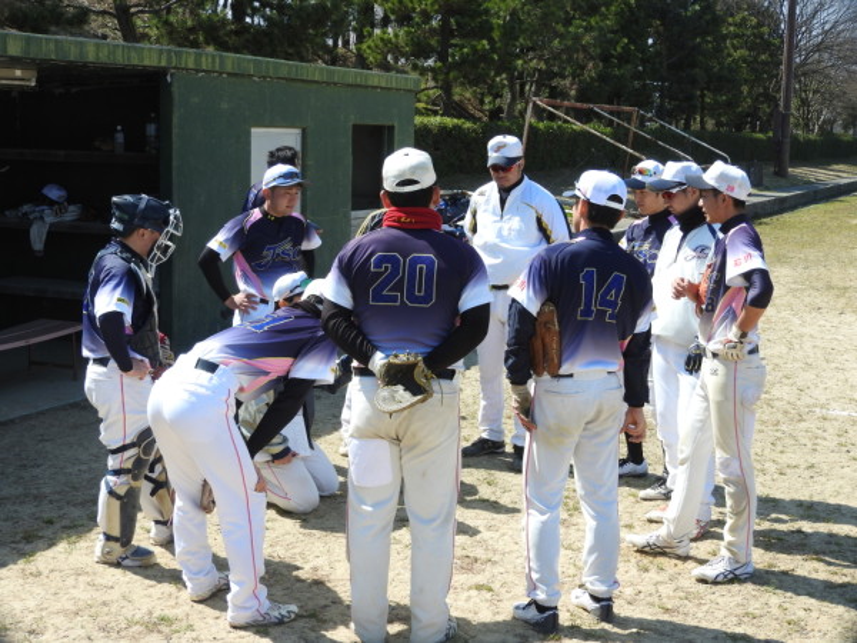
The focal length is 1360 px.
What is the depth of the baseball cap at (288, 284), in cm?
690.0
